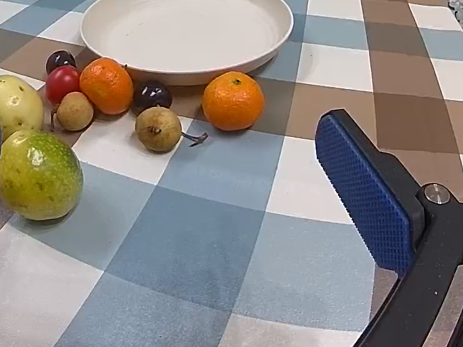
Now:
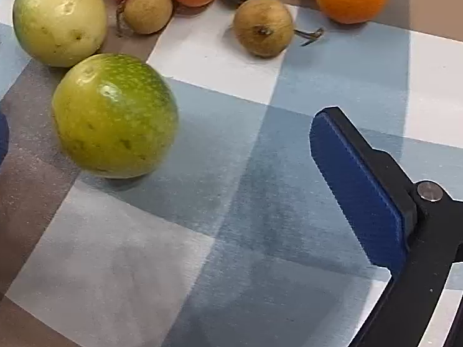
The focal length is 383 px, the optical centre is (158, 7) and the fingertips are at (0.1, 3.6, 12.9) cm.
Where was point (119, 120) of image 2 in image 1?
[37, 169]
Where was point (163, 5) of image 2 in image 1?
[85, 109]
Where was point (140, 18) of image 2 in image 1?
[67, 117]
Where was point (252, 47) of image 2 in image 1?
[147, 143]
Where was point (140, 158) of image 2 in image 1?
[49, 199]
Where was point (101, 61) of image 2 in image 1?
[31, 132]
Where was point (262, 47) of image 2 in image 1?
[154, 143]
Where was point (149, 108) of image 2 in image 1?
[58, 165]
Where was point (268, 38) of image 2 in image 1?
[157, 135]
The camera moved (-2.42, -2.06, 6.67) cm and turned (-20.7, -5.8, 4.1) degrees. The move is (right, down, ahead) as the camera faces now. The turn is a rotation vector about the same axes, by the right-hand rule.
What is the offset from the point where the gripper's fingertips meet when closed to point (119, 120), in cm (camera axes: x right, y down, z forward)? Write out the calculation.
Match in image 1: (37, 169)
Lens distortion: too large to triangulate
Depth ≈ 12.6 cm
Right of the camera ≈ -1.3 cm
Down from the camera ≈ 3.9 cm
Offset = (right, down, depth) − fingertips = (-1.3, 3.9, 12.6) − (0.1, 3.6, 12.9) = (-1.4, 0.3, -0.3) cm
Between the fingers? yes
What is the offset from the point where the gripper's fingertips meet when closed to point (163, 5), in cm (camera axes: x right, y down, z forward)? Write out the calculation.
Match in image 1: (85, 109)
Lens distortion: too large to triangulate
Depth ≈ 20.2 cm
Right of the camera = (x − centre x) × depth / focal length = (163 − 158) × 20.2 / 383 = 0.3 cm
Down from the camera = (y − centre y) × depth / focal length = (5 − 7) × 20.2 / 383 = -0.1 cm
Offset = (right, down, depth) − fingertips = (0.3, -0.1, 20.2) − (0.1, 3.6, 12.9) = (0.2, -3.7, 7.3) cm
Between the fingers? no
